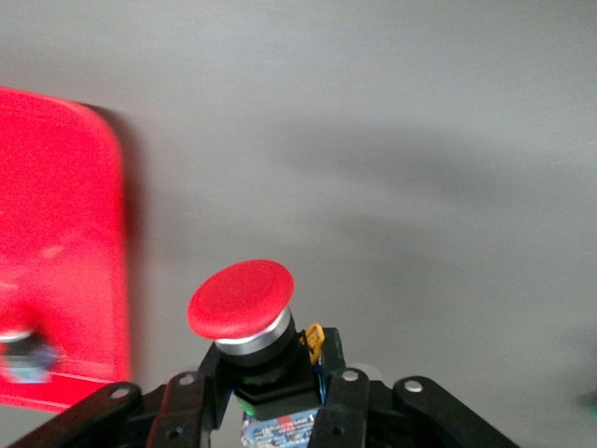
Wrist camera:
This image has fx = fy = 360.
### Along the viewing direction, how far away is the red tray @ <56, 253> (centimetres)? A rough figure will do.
Somewhere near 33 centimetres.

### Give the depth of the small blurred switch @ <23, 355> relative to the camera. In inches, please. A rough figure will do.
It's roughly 14 inches from the lens.

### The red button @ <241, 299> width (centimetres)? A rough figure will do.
Looks like 4 centimetres.

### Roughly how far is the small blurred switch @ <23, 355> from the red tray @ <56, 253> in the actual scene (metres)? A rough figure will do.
Close to 0.12 metres.

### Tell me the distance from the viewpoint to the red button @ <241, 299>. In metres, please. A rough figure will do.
0.12 metres or so.

